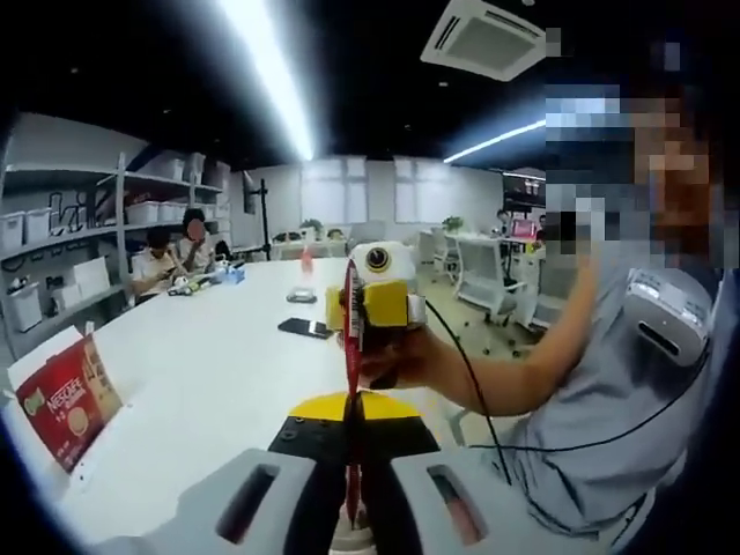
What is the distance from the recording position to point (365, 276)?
240mm

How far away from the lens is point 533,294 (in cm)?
146.7

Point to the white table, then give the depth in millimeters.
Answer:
[198,392], 371 millimeters

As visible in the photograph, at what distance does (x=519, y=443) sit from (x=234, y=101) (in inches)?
137.67

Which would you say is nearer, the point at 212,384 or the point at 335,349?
the point at 212,384

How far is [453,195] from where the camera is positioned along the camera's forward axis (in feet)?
16.766

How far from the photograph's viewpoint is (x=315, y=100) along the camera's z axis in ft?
8.006

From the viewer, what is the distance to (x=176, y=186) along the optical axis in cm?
241.7

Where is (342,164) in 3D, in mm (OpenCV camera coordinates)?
(-420, -2528, 4936)

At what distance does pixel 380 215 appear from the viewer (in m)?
5.160

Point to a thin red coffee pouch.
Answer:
(349, 347)

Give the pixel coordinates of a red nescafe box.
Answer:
[67, 399]

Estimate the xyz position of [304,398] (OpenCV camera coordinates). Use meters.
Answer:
(-0.103, 0.213, 0.394)

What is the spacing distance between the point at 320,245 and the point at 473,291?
87.97 inches

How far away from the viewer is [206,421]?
0.992 feet

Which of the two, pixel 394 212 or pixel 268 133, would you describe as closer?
pixel 268 133

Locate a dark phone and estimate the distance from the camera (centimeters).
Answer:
(306, 330), 66.9 centimeters

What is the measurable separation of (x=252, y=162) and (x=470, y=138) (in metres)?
4.659

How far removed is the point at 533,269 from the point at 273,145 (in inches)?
182.21

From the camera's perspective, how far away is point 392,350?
9.17 inches

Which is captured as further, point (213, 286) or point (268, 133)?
point (268, 133)
